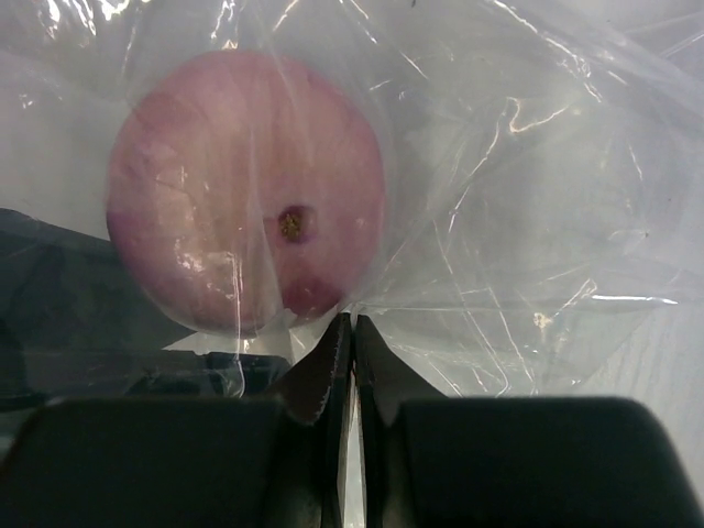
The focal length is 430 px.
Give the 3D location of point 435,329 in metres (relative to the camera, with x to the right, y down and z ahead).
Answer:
(0.029, 0.022, 0.159)

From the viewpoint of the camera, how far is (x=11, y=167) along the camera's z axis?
183 mm

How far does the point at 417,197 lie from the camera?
0.492 feet

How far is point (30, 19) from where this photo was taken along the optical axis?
0.540 ft

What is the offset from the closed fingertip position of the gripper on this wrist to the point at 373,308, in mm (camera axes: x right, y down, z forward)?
(8, -5, 10)

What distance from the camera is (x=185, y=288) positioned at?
118 millimetres

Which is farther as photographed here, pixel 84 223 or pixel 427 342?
pixel 84 223

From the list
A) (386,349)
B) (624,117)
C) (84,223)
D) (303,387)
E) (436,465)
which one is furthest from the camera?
(84,223)

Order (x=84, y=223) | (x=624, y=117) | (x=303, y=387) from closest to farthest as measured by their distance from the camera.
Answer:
(x=303, y=387)
(x=624, y=117)
(x=84, y=223)

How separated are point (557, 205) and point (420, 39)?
0.230 feet

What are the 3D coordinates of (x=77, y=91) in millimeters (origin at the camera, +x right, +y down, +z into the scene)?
(-110, -70, 168)

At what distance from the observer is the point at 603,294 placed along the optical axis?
14.4 centimetres

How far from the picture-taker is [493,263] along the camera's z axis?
150 mm

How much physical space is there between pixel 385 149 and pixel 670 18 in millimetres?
90

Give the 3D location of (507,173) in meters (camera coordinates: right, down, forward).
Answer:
(0.050, -0.032, 0.142)

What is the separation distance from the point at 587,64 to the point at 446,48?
0.043 meters

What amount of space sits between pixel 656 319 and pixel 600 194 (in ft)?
0.154

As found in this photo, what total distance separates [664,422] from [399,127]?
13.9cm

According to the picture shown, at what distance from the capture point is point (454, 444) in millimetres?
31

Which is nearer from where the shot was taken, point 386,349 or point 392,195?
point 386,349

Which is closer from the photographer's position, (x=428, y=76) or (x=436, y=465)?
(x=436, y=465)

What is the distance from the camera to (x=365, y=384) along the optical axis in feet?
0.284

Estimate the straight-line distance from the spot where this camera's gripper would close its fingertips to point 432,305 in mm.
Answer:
31

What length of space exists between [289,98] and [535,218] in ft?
0.287

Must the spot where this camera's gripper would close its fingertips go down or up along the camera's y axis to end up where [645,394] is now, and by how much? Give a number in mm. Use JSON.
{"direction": "down", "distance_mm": 25}

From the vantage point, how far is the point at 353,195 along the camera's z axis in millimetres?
125

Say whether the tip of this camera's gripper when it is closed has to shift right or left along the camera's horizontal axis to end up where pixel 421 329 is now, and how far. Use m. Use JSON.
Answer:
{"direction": "right", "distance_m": 0.026}
